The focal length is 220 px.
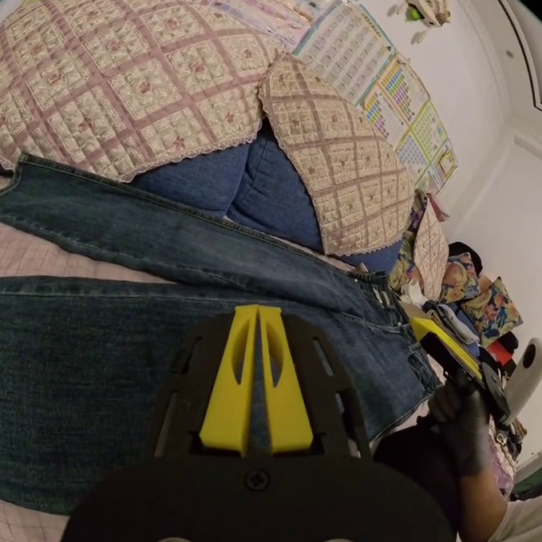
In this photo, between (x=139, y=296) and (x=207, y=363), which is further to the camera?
(x=139, y=296)

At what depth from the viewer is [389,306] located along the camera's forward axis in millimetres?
1173

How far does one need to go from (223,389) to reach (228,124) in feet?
3.167

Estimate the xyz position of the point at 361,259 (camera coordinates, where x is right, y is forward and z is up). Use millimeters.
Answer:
(604, 1450, 93)

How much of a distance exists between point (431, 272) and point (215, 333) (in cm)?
284.7

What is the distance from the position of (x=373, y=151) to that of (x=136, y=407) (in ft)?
5.184

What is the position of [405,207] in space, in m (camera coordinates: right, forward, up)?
(1.061, 1.597, 0.531)

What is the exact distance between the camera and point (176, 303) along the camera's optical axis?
1.457ft

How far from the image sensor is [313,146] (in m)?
1.025

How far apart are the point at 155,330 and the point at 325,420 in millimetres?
386

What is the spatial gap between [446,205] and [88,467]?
13.391 feet

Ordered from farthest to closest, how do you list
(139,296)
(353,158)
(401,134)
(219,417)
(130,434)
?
(401,134) > (353,158) > (139,296) > (130,434) > (219,417)

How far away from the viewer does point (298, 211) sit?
1091 mm

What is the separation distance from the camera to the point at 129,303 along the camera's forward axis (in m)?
0.376

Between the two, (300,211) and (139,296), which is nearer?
(139,296)

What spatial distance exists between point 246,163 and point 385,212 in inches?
40.36

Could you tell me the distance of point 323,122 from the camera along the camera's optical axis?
1007 millimetres

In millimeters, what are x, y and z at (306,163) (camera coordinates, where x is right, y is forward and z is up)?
(175, 1029, 524)

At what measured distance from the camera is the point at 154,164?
2.193 feet

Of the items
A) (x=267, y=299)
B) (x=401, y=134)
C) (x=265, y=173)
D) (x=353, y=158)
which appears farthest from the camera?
(x=401, y=134)

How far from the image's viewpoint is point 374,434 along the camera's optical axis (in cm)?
43.7

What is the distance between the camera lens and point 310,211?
111.1 cm

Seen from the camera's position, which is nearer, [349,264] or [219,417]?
[219,417]
